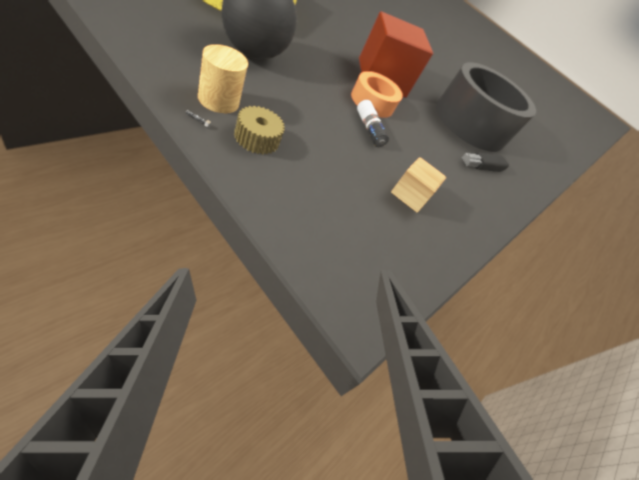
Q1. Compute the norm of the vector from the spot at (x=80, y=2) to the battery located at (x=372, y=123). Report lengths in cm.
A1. 27 cm

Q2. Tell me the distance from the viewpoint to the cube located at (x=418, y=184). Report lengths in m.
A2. 0.28 m

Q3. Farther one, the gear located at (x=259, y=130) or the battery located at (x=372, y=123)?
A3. The battery

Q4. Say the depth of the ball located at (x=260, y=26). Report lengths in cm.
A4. 30 cm

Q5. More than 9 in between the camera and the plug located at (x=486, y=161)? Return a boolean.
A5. True

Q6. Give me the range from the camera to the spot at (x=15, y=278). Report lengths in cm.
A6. 88 cm

